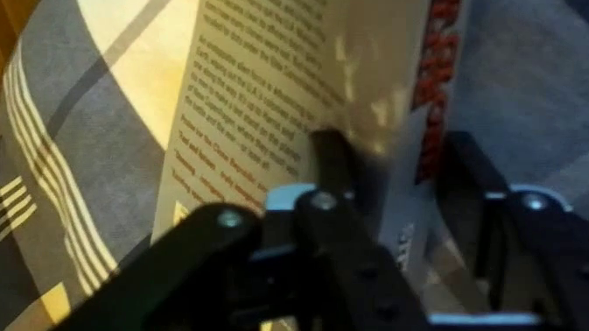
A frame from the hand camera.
I'd like to know which is nearer the camera: the thick paperback book located at [284, 4] or pixel [59, 309].
the thick paperback book located at [284, 4]
Check if pixel [340, 157] is closer to camera than pixel [264, 242].
no
What is the depth value of pixel [406, 30] in millimeters?
151 millimeters
